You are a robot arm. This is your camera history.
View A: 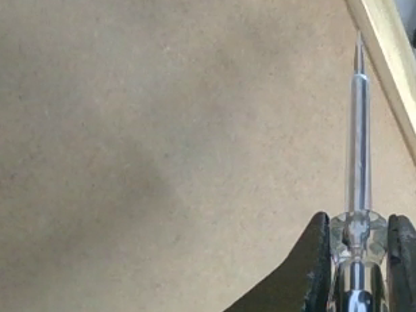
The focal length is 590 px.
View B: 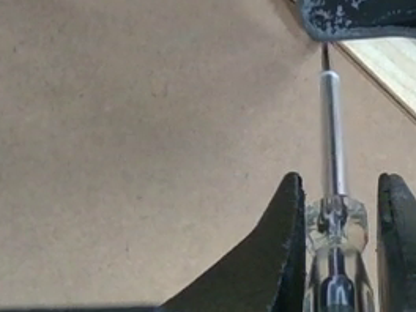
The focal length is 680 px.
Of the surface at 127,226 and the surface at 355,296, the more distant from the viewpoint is the surface at 127,226.
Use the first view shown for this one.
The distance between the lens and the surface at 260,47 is 18.3 cm.
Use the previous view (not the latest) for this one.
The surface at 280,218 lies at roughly 20.1 cm from the camera.
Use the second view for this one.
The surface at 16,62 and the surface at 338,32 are 8.2 cm apart.
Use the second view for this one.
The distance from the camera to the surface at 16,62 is 18.2 cm.
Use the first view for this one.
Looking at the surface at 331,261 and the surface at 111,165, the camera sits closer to the surface at 331,261.
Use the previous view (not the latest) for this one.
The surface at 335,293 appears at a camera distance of 11.4 cm.
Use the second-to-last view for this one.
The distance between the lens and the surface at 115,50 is 15.8 cm.
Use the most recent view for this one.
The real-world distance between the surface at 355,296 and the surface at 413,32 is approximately 7.6 cm.
